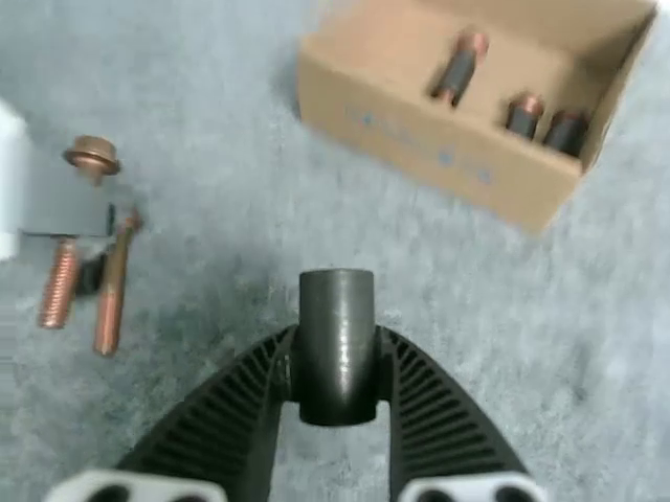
Tell me the distance from the camera to the dark cylindrical metal sleeve at (336,314). -> 11.1 cm
To grasp the dark cylindrical metal sleeve at (336,314), what opening width is needed? -> 1.9 cm
How long is it, the dark cylindrical metal sleeve at (336,314)? -> 3.6 cm
